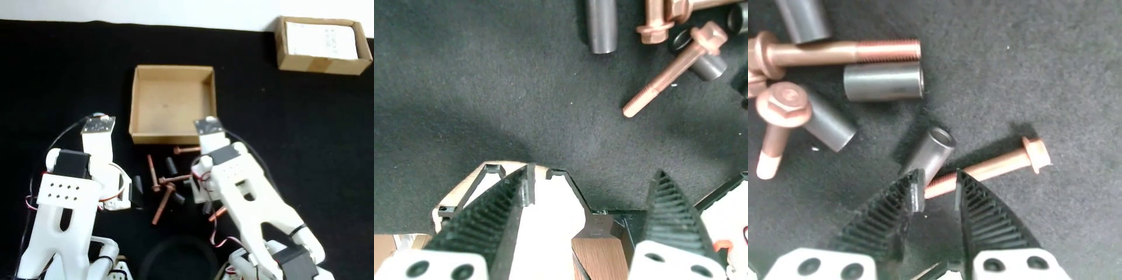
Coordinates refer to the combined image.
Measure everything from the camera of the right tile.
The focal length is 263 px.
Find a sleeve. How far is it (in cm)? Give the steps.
Position in the image: (932, 150)
Opposite edges: (914, 147), (942, 166)
Apparent span = sqrt((942 - 914)**2 + (166 - 147)**2) = 34 px
True span ~ 1.8 cm
Distance = focal length * true span / apparent span = 263 * 1.8 / 34 = 13.9 cm
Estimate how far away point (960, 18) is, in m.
0.118
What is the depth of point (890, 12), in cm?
11.7
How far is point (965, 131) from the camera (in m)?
0.144
